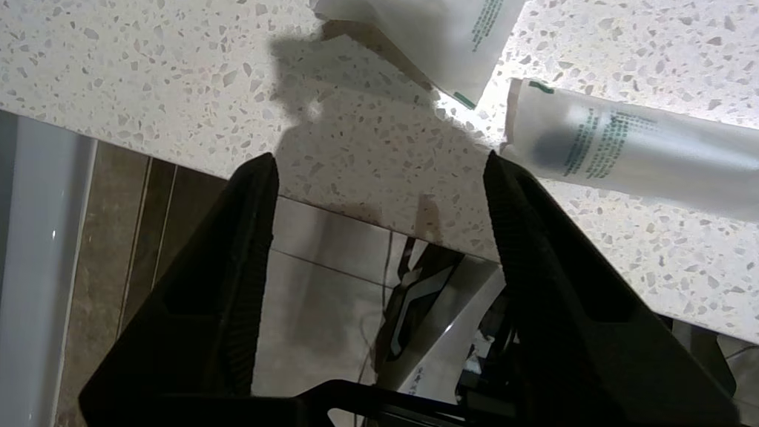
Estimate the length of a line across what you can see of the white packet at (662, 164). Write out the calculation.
Actual size ≈ 3.2 cm
Edges: (656, 196), (673, 114)
Size in the image = √((673 − 656)² + (196 − 114)²) = 84 px
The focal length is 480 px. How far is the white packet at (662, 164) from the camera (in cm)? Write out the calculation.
Distance = focal length × actual size ÷ size in the image = 480 × 3.2 ÷ 84 = 18.3 cm
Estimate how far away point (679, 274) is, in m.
0.197
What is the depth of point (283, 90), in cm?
20.6
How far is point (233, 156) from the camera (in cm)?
21.5
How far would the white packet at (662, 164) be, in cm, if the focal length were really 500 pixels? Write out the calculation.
Distance = focal length × actual size ÷ size in the image = 500 × 3.2 ÷ 84 = 19.0 cm
